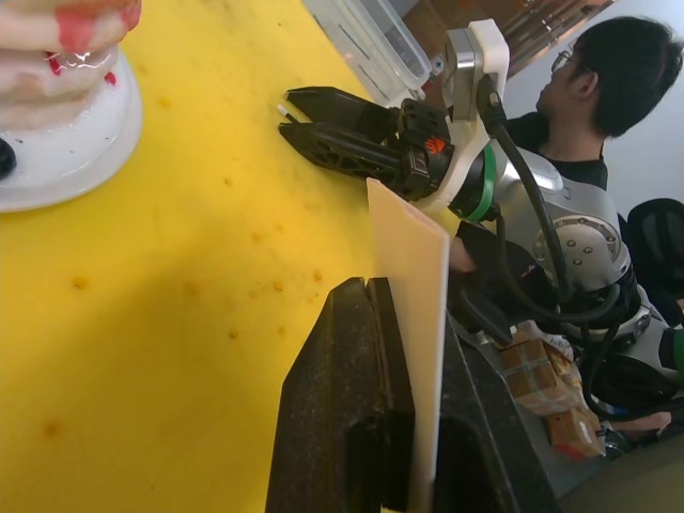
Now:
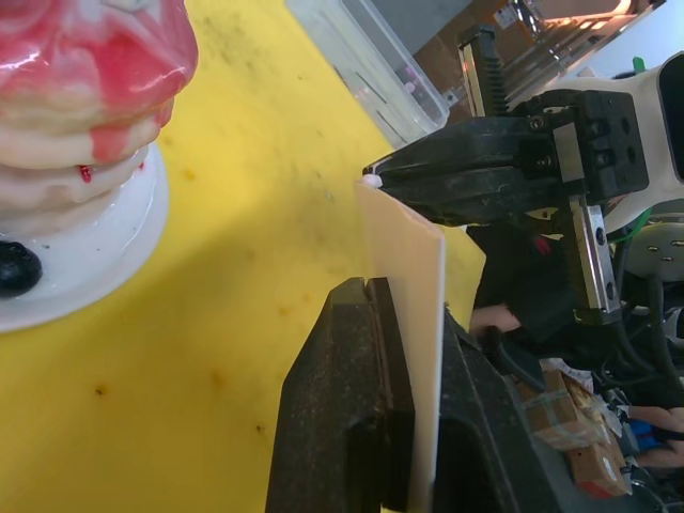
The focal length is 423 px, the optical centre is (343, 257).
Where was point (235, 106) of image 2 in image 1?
[212, 43]
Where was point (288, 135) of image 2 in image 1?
[265, 76]
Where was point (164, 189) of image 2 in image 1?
[137, 107]
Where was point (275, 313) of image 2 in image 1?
[250, 235]
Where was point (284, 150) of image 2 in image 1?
[262, 90]
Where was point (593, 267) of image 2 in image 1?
moved
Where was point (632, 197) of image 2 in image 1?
moved
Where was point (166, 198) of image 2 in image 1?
[139, 115]
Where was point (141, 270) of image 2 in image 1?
[116, 182]
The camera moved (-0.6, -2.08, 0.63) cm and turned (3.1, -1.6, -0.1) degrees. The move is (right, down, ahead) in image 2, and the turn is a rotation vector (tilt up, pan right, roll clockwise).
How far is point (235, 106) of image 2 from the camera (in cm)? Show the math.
Match in image 1: (212, 43)
Lens distortion: small
With the camera's turn undone = (212, 43) rotated by (-3.1, 1.6, 0.1) degrees = (228, 72)
Parallax in y = 72 - 106 = -34 px
Pixels from centre = 72 - 257 = -185 px
Depth = (focal length * move down - pixels from centre * move ahead) / parallax = (423 * (-2.08) - (-185) * 0.63) / (-34) = (-879.84 - (-116.55)) / (-34) = -763.29 / (-34) = 22.4 cm
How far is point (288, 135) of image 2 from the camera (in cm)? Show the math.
Match in image 1: (265, 76)
Lens distortion: small
With the camera's turn undone = (265, 76) rotated by (-3.1, 1.6, 0.1) degrees = (279, 103)
Parallax in y = 103 - 135 = -32 px
Pixels from centre = 103 - 257 = -154 px
Depth = (focal length * move down - pixels from centre * move ahead) / parallax = (423 * (-2.08) - (-154) * 0.63) / (-32) = (-879.84 - (-97.02)) / (-32) = -782.82 / (-32) = 24.5 cm
